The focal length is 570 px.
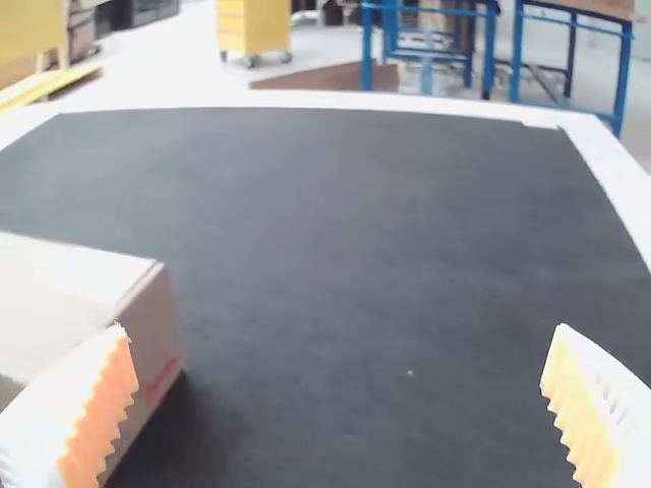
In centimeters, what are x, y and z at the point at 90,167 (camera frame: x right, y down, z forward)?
(-35.9, -13.2, 74.9)

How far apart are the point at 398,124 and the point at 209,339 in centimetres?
57.4

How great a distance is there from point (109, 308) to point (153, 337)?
0.162ft

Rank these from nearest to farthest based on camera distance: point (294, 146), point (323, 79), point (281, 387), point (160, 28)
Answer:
1. point (281, 387)
2. point (294, 146)
3. point (323, 79)
4. point (160, 28)

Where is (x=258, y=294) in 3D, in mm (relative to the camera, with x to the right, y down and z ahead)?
(-62, 32, 470)

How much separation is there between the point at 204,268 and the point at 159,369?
0.165 meters

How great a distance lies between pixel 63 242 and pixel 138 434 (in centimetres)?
31.1

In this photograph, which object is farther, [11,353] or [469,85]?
[469,85]

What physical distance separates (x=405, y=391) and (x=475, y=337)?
0.083 m

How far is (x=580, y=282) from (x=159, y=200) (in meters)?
0.474

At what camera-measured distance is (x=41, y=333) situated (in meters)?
0.276

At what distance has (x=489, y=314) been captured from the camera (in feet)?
1.445

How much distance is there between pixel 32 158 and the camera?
818 mm

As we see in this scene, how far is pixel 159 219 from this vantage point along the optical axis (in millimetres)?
597

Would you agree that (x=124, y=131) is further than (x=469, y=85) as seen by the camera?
No

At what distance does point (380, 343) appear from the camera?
41.3 cm

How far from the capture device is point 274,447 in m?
0.325

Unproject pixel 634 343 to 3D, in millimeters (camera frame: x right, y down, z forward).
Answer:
(250, 72, 397)

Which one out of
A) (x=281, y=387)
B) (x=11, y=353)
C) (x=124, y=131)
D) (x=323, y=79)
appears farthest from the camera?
(x=323, y=79)

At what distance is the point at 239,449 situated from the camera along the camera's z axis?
322 mm

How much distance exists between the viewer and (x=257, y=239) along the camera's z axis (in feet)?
1.809

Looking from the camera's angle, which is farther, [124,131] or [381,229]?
[124,131]

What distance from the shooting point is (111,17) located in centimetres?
452.3
